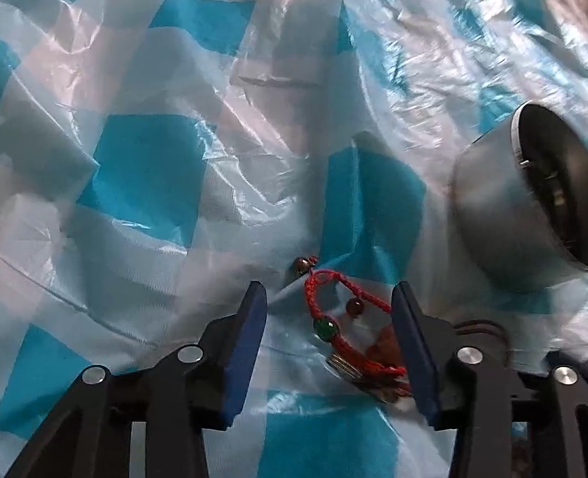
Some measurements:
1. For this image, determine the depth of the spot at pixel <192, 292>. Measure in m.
0.113 m
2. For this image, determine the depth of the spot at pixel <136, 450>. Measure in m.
0.096 m
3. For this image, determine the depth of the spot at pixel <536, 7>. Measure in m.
0.269 m
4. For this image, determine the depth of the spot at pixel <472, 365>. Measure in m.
0.069 m
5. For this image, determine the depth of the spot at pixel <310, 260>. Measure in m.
0.131 m
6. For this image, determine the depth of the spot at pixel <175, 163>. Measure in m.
0.127 m
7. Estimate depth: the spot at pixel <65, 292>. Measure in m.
0.107 m
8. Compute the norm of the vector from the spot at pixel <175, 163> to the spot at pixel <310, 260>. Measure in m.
0.066 m
